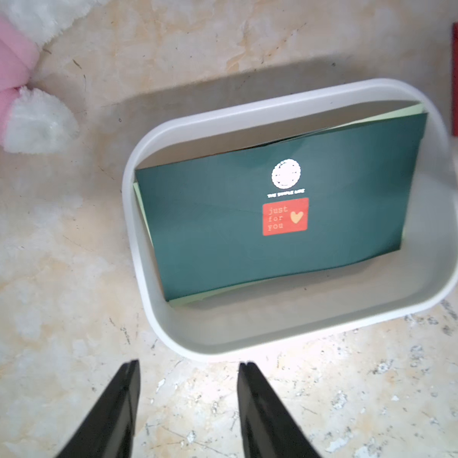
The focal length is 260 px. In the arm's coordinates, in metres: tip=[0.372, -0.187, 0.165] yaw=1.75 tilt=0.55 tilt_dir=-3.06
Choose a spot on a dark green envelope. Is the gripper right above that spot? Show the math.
Dark green envelope: at (274, 245)
Spot straight below the gripper: (185, 301)
Offset right in the picture ~ 0.073 m
Offset up in the picture ~ 0.046 m
Picture right, in the arm's axes = (cos(yaw), sin(yaw)) = (cos(1.75), sin(1.75)) = (-0.178, 0.984)
Picture up, in the arm's axes = (-sin(yaw), cos(yaw)) = (-0.984, -0.178)
Move = offset right * picture right + offset up * picture up = 0.073 * (-0.178, 0.984) + 0.046 * (-0.984, -0.178) = (-0.058, 0.064) m
Goal = tip + move = (0.372, -0.187) + (-0.058, 0.064) = (0.314, -0.123) m
Distance to move = sqrt((-0.058)**2 + 0.064**2) = 0.086 m
Lined up (within 0.02 m)? 0.086 >= 0.02, so no
